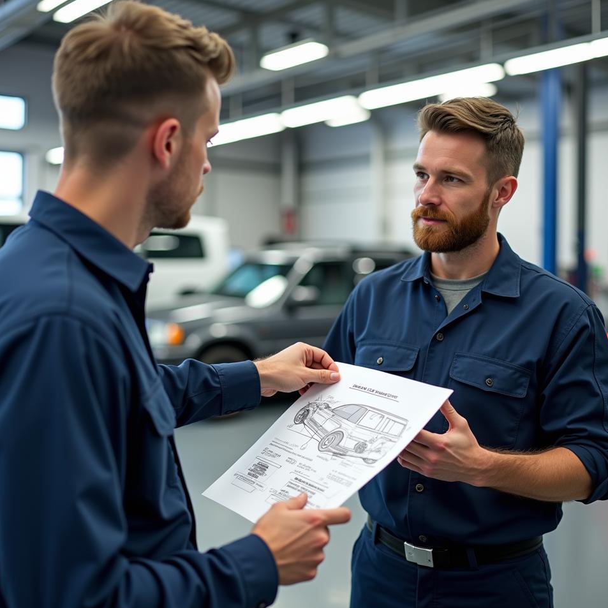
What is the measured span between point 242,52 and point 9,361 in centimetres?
1306

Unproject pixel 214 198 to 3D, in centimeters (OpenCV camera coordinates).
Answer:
(-222, -259, 1601)

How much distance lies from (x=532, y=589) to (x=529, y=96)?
14179mm

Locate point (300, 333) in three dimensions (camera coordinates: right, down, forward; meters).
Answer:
(-0.04, 0.30, 6.41)

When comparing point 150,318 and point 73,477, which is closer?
point 73,477

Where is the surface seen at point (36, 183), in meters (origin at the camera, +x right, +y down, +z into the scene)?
(-5.16, -2.33, 12.56)

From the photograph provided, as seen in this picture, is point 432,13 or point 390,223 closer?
point 432,13

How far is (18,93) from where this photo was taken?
40.5 ft

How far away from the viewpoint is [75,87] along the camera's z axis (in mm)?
1004

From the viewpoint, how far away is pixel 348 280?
22.4 ft

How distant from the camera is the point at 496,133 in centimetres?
176

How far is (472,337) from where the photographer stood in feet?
5.43

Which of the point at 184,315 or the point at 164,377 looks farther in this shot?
the point at 184,315

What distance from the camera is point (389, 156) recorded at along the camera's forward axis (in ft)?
51.4

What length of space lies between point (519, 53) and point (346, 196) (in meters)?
10.2

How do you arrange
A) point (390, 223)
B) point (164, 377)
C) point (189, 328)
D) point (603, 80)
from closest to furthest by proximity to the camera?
point (164, 377) < point (189, 328) < point (603, 80) < point (390, 223)

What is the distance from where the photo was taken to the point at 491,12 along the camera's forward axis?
21.0ft

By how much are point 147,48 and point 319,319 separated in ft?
18.3

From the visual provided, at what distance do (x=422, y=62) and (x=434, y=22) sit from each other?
6.01m

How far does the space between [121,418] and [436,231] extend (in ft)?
3.63

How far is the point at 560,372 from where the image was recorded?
154cm

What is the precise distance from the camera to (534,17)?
9.74 m

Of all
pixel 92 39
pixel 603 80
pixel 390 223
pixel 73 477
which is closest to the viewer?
pixel 73 477
